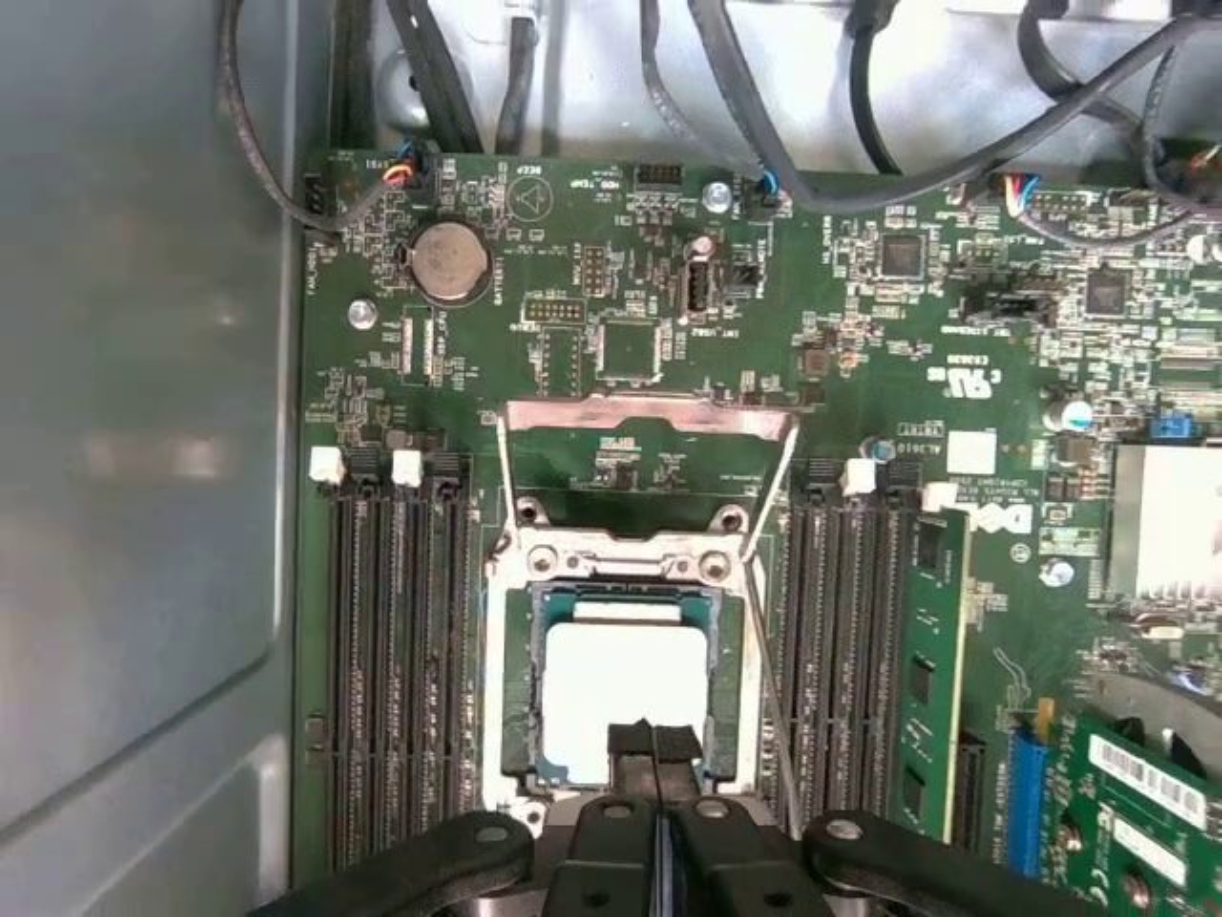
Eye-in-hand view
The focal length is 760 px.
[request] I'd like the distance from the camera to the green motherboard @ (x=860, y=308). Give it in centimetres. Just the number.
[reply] 20.9
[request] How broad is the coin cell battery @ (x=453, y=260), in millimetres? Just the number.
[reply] 21
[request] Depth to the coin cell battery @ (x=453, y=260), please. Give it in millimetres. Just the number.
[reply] 200
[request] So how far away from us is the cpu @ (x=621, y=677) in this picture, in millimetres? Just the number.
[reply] 203
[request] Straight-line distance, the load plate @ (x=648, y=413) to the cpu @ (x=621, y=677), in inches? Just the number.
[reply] 2.8
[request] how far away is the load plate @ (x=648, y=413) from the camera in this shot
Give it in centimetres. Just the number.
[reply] 20.4
